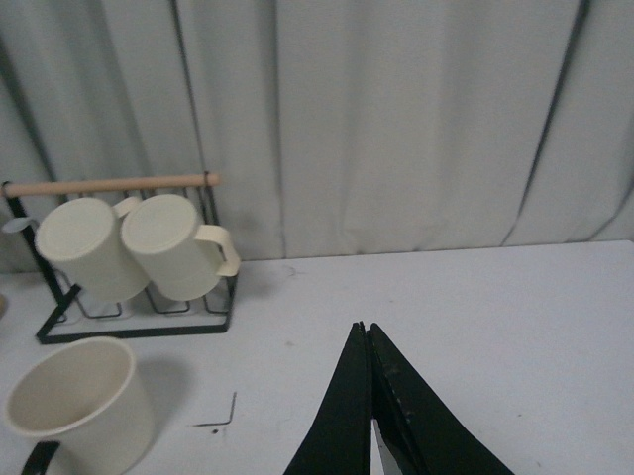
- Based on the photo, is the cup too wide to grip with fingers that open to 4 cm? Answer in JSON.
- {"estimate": true}
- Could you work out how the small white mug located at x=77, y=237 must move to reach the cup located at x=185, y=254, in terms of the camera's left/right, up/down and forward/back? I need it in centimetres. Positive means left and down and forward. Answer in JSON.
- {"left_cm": -10.1, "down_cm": 1.6, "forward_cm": 1.0}
